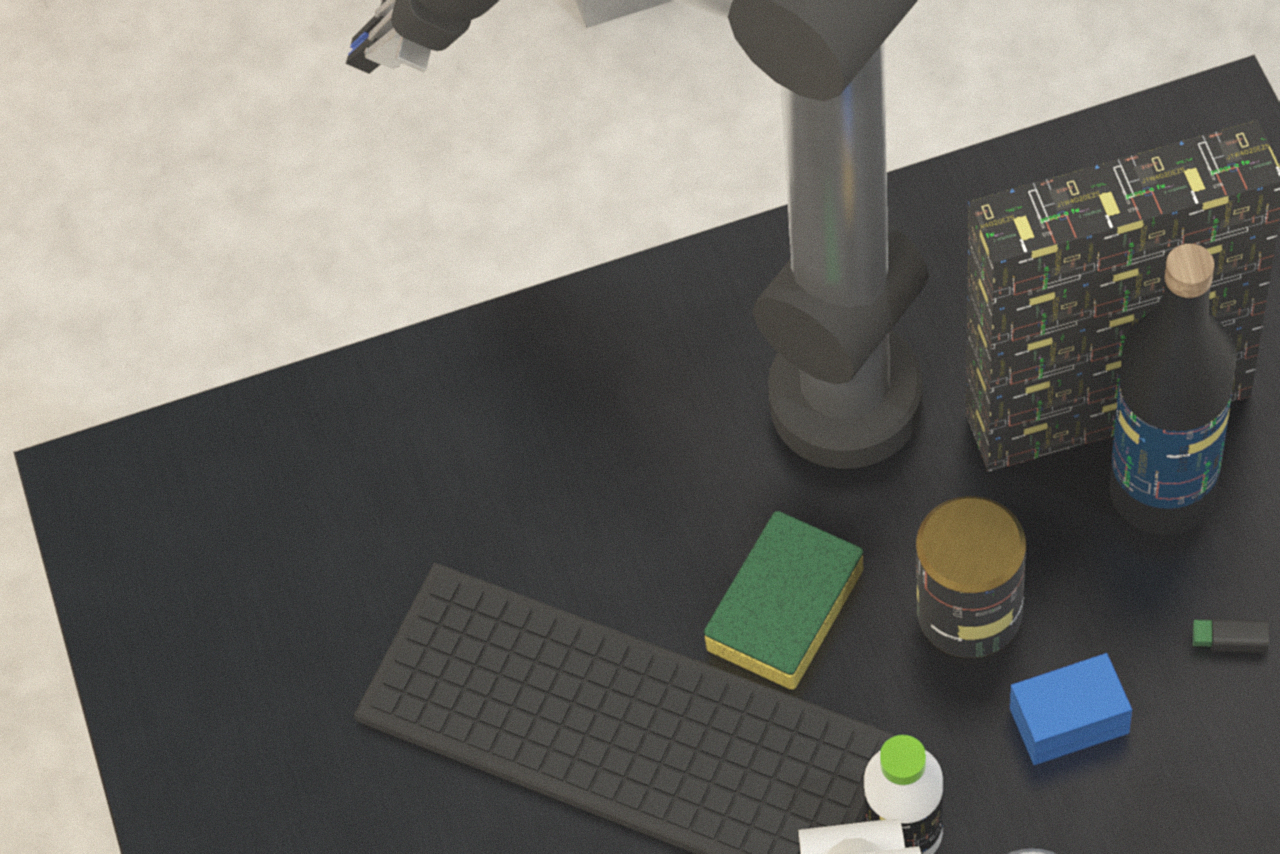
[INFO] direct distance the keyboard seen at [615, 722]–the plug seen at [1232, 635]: 0.43 m.
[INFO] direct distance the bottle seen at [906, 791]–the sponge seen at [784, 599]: 0.21 m.
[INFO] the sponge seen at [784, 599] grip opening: 0.08 m.
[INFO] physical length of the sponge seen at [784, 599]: 0.11 m.
